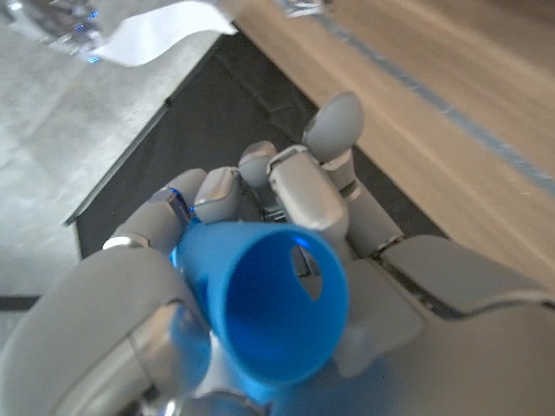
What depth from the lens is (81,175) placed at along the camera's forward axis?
950 mm

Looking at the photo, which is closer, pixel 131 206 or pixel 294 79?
pixel 294 79

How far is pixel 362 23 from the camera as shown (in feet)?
0.973

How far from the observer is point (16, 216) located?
35.86 inches

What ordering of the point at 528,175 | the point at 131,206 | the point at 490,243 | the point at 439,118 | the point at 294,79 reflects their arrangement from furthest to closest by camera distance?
the point at 131,206 → the point at 294,79 → the point at 490,243 → the point at 439,118 → the point at 528,175

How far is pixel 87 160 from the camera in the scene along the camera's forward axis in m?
0.922

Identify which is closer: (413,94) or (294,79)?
(413,94)

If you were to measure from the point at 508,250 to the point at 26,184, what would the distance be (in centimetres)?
129.5

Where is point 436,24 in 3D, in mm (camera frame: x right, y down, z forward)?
(126, -135, 220)

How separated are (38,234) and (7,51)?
27.43 inches

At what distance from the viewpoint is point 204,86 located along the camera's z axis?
83.7 centimetres

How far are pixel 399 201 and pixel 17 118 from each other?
105.7 cm

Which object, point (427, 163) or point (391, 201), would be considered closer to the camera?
point (427, 163)

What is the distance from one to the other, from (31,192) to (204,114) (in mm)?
714

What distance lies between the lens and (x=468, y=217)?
0.371 m

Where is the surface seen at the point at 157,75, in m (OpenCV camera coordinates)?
(-0.421, -0.424, 0.876)

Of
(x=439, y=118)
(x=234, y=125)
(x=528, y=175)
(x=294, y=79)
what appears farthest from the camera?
(x=234, y=125)

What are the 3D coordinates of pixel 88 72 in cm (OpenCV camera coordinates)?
(-57.8, -38.0, 74.7)

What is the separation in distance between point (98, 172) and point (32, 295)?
0.824m

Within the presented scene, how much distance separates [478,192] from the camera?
319 mm

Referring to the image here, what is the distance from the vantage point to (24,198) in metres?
0.880

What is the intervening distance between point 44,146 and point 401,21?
41.54 inches

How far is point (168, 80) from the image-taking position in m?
0.909
